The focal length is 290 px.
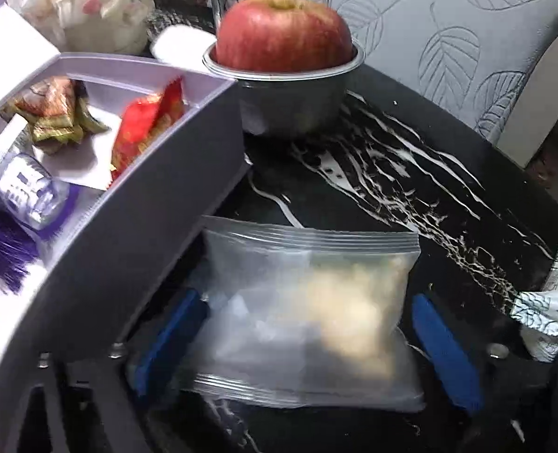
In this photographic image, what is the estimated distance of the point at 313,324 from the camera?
113mm

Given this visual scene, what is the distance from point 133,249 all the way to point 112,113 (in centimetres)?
15.5

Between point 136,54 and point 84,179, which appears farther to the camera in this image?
point 136,54

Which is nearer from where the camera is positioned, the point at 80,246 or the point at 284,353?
the point at 80,246

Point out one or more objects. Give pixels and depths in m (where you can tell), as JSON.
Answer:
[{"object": "clear zip bag", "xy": [311, 310]}, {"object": "open lilac box", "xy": [129, 222], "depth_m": 0.094}, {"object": "metal bowl", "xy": [297, 101], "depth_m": 0.137}, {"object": "red apple", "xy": [283, 35], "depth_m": 0.114}]

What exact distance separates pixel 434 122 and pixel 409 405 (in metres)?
0.201

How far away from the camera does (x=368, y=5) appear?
0.295 metres

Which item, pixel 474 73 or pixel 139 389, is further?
pixel 474 73

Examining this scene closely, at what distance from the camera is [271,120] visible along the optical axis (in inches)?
5.94

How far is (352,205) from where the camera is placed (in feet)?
0.492

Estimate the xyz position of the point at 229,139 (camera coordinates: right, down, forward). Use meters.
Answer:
(-0.024, -0.042, 0.134)

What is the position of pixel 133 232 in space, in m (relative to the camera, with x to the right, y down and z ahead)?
(-0.055, 0.003, 0.098)

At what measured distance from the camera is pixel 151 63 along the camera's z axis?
5.31 inches

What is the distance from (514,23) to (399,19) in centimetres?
15.8

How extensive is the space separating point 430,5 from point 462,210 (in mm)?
299

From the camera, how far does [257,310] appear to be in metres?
0.118

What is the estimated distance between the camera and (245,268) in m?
0.130

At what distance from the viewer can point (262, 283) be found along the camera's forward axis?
0.411 ft
